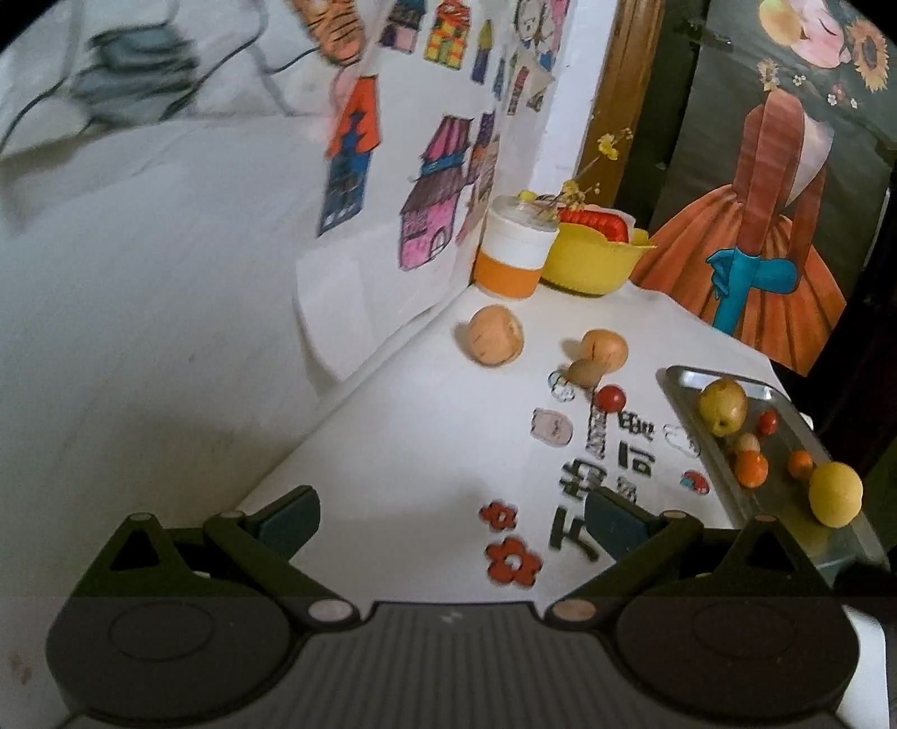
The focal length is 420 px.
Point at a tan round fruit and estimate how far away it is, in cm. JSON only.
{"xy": [496, 336], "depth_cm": 32.6}
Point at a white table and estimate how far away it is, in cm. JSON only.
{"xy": [425, 448], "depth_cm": 25.4}
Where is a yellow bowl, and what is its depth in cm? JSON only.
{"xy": [593, 263], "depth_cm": 49.1}
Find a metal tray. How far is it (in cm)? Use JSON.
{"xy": [785, 504], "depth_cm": 27.3}
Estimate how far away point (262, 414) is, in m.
0.191
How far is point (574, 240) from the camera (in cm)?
47.1
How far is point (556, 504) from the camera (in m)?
0.239
